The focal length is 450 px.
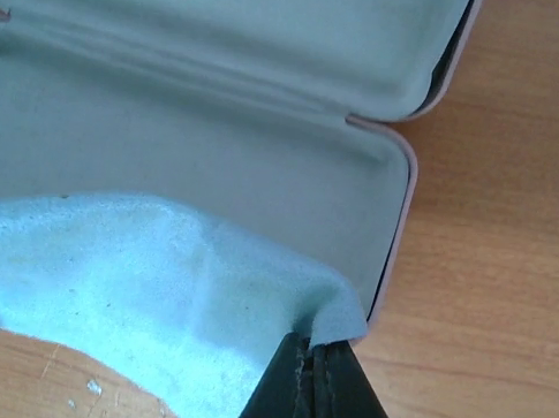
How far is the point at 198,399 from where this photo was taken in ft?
0.384

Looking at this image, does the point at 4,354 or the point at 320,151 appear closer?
the point at 320,151

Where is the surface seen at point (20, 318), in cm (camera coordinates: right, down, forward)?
(-7.1, 3.0, 12.7)

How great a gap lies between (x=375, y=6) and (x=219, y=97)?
0.177 ft

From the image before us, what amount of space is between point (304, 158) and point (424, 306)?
2.46 inches

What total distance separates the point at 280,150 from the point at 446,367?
3.53 inches

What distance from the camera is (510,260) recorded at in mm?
139

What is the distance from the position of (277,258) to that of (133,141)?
81mm

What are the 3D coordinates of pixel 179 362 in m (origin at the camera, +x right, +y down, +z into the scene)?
(-0.025, 0.038, 0.114)

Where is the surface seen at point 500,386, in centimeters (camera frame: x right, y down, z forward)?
(7.2, 5.8, 14.4)

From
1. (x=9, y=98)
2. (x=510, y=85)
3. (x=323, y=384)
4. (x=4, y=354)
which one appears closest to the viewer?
(x=323, y=384)

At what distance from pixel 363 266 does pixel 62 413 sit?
0.134 m

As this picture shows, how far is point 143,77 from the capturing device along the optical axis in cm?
14.7

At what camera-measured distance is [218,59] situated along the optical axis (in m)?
0.139

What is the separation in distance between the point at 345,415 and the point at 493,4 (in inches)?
5.01

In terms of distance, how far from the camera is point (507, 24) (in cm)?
13.1

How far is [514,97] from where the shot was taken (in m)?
0.133

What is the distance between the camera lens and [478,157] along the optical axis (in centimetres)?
13.7

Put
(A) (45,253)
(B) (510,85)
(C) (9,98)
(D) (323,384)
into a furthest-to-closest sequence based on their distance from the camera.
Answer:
(C) (9,98)
(B) (510,85)
(A) (45,253)
(D) (323,384)

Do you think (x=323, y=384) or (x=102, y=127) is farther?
(x=102, y=127)

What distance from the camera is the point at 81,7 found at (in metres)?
0.146

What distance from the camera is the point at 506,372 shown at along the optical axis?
0.143 m

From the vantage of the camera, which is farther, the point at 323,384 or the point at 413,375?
the point at 413,375
